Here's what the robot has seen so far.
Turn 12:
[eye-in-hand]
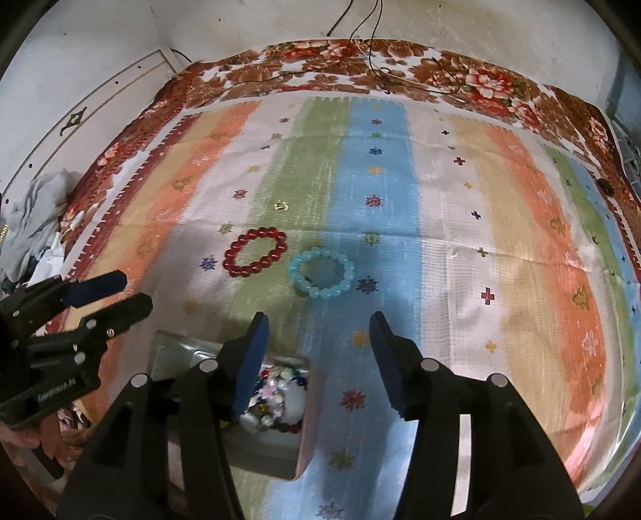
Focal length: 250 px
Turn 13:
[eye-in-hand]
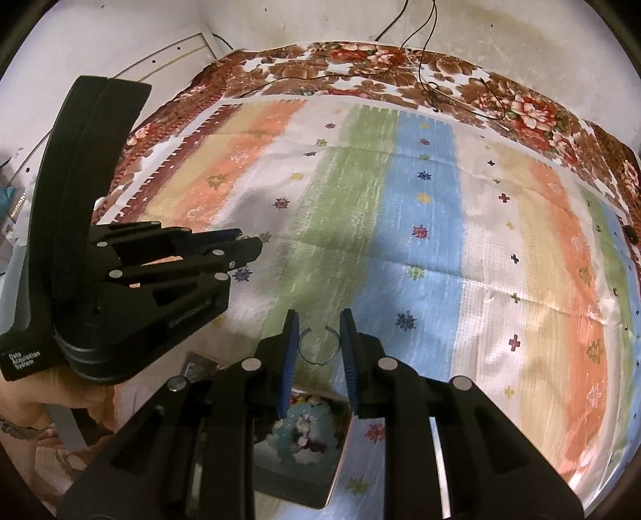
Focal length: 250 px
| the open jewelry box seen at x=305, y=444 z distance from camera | 18 cm. |
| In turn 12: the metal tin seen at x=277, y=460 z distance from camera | 16 cm. |
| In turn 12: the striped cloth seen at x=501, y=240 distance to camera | 26 cm. |
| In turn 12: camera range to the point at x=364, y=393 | 19 cm. |
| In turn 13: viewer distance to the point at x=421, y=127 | 43 cm. |
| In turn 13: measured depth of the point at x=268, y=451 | 18 cm. |
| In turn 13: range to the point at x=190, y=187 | 38 cm. |
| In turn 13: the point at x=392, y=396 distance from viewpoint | 6 cm. |
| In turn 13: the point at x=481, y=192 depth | 32 cm. |
